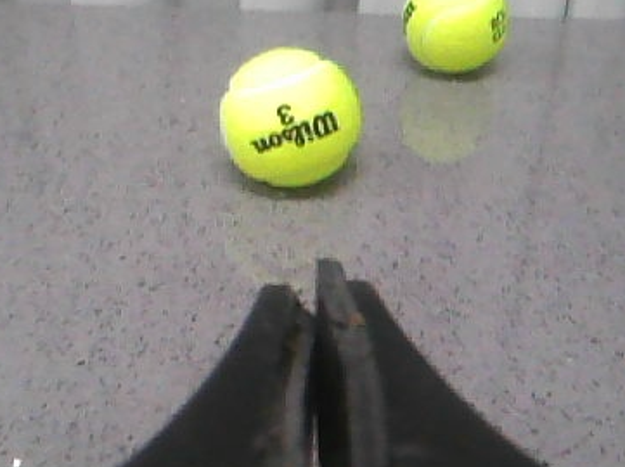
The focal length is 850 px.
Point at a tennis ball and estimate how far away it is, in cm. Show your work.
Pixel: (288, 111)
Edge pixels: (220, 116), (360, 116)
Span in the image = 360 − 220 = 140 px
Physical span ≈ 6.9 cm
Distance from the camera = focal length × physical span ÷ span in the image = 850 × 6.9 ÷ 140 = 41.9 cm
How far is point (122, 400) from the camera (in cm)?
30.2
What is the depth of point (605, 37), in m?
0.644
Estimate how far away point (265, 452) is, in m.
0.076
